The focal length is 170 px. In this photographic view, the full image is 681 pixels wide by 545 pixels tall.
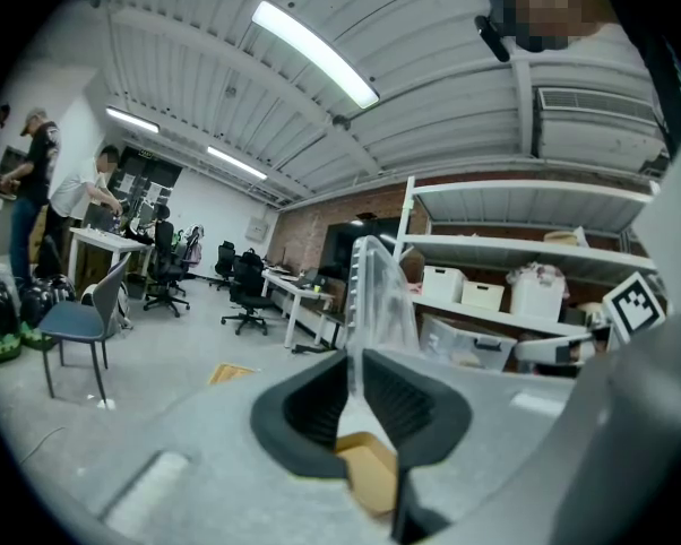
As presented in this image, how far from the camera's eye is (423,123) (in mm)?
1392

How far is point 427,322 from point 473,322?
49.1 centimetres

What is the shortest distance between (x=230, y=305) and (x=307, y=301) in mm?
1355

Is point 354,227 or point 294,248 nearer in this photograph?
point 354,227

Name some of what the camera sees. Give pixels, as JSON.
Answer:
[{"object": "clear plastic lid", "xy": [381, 295]}]

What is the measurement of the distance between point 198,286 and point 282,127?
131.16 inches

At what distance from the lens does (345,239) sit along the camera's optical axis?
6.336ft

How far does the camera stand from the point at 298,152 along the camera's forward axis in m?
2.48

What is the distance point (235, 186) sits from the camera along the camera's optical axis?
352.5cm

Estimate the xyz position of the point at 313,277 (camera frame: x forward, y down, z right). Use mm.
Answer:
(2369, 72, -370)

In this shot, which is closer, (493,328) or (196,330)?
(493,328)

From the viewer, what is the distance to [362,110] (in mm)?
1462

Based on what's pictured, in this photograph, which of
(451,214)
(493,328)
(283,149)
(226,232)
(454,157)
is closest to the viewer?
(493,328)

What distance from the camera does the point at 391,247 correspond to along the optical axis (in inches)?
56.97

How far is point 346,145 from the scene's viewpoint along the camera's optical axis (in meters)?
1.92

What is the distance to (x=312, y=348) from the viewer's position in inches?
75.84

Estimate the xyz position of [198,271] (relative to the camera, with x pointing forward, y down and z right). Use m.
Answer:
(3.510, 0.006, -3.439)

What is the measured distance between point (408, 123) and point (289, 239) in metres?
3.22
